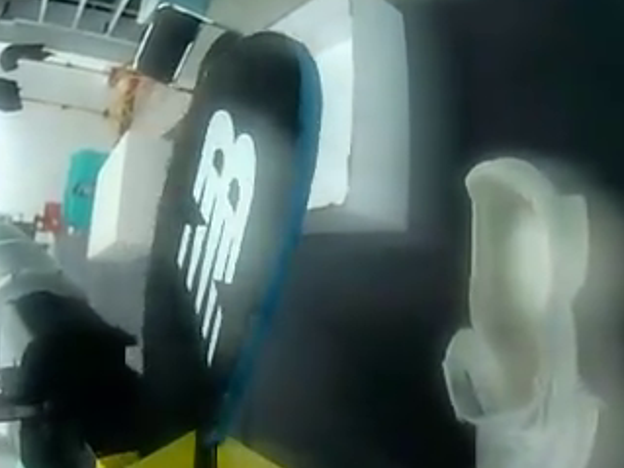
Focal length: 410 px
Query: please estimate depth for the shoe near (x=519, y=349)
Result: About 253 mm from the camera.
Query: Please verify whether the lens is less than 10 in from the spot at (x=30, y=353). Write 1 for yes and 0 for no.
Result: 1
